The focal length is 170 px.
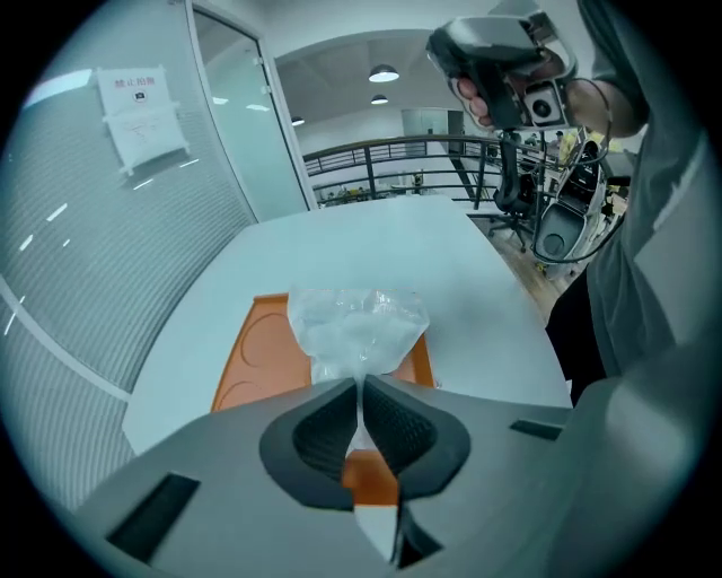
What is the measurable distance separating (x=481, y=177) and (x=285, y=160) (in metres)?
2.242

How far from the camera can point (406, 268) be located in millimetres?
348

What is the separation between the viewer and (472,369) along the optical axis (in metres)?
0.192

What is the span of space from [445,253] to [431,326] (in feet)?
0.637

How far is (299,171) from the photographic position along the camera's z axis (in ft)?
4.985

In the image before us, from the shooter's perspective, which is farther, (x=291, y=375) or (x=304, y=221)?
(x=304, y=221)

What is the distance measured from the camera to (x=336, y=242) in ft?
1.535

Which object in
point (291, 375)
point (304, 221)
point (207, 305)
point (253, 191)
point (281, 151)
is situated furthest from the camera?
point (281, 151)

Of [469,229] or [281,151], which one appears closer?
[469,229]

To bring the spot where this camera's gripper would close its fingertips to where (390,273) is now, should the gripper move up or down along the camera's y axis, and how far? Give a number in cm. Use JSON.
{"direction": "up", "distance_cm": 8.2}

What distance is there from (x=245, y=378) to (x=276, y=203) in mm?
1445

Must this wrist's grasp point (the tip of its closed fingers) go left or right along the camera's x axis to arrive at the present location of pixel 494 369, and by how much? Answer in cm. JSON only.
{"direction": "right", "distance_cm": 17.1}

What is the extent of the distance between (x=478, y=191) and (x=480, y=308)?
233.7 cm

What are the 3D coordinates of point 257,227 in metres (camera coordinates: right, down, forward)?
(-0.503, -0.291, 0.720)

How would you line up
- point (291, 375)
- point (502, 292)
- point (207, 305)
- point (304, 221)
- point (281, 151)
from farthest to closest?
point (281, 151), point (304, 221), point (207, 305), point (502, 292), point (291, 375)

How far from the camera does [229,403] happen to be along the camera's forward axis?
0.536ft

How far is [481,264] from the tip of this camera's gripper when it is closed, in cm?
33.6

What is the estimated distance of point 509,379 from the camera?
0.542ft

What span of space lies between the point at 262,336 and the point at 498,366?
1.122 ft

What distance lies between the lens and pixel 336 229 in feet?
1.717

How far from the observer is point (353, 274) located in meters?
0.361

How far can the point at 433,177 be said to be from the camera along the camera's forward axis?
2676mm

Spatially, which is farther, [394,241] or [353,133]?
[353,133]

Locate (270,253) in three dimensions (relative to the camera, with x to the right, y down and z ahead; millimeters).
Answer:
(-298, -111, 507)

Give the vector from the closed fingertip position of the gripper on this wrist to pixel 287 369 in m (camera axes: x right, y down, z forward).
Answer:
(-0.103, 0.051, 0.083)

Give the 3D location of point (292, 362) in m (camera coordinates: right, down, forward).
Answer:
(-0.089, 0.097, 0.198)

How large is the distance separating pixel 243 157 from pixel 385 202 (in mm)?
1017
